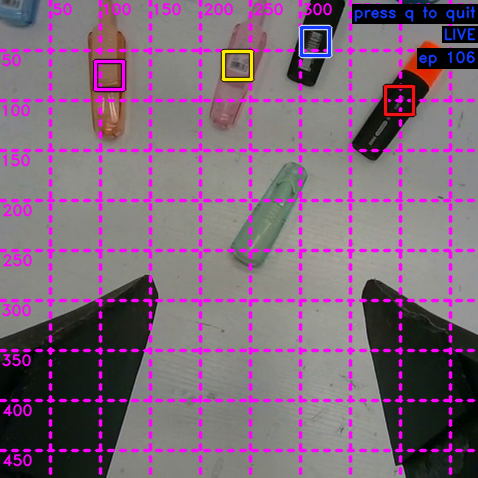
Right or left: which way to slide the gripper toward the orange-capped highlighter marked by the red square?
right
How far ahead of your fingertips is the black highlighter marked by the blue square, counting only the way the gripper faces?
roughly 0.235 metres
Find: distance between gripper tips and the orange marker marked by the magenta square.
roughly 0.237 metres
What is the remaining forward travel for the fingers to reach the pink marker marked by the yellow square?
roughly 0.214 metres
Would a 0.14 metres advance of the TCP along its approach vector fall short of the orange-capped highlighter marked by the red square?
yes
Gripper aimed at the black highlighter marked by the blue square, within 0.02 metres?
no
